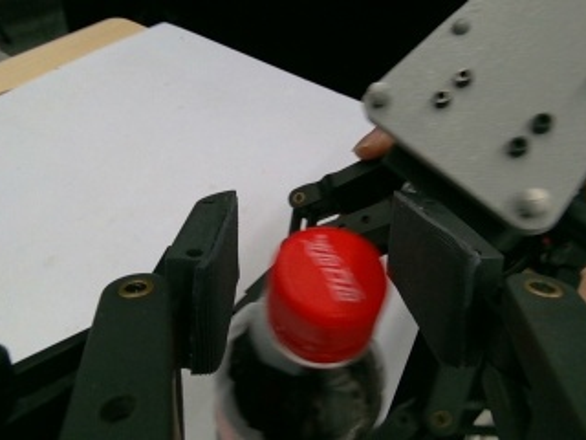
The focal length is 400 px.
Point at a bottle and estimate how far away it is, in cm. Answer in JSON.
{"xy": [299, 378], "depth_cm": 11.2}
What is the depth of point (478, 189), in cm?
9.1
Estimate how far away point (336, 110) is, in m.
0.496
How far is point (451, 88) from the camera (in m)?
0.097
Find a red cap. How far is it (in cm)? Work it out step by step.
Position in the image: (326, 275)
Edge pixels: (302, 358), (344, 231)
Apparent size = sqrt((344 - 302)^2 + (358 - 231)^2) = 134 px
Actual size: about 3.5 cm
Distance = focal length * actual size / apparent size = 400 * 3.5 / 134 = 10.4 cm
